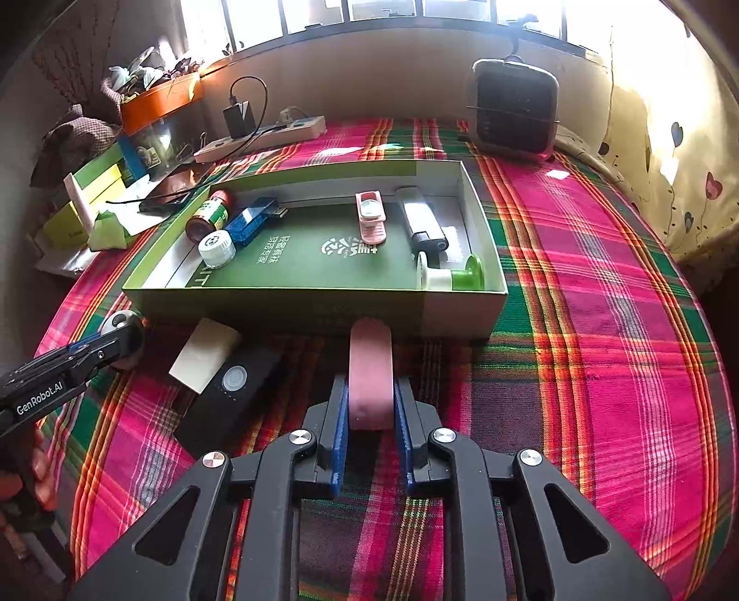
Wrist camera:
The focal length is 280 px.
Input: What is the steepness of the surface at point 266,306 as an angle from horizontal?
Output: roughly 89°
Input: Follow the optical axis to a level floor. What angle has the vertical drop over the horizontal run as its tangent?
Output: roughly 49°
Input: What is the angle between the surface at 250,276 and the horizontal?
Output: roughly 0°
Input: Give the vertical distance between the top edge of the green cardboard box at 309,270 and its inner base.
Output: roughly 3.4 centimeters
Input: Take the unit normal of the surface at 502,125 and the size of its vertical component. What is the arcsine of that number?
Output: roughly 4°
